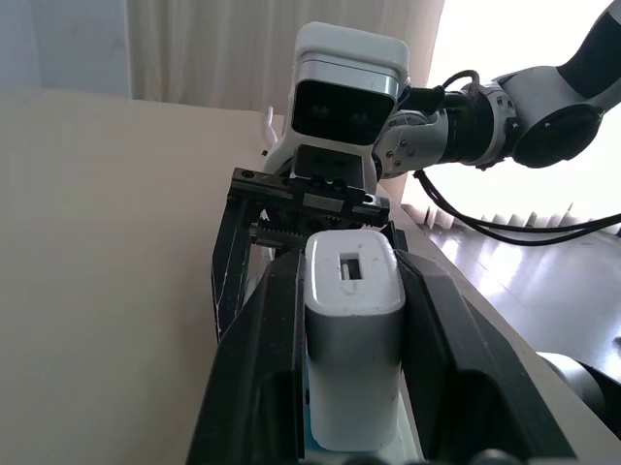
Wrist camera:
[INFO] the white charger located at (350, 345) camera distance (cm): 8.2
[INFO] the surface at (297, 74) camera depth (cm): 15.2
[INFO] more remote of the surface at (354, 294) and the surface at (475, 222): surface at (475, 222)
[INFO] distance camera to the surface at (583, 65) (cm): 26.6
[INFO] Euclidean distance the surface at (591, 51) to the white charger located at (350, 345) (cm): 30.0
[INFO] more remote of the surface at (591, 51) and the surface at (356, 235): surface at (591, 51)
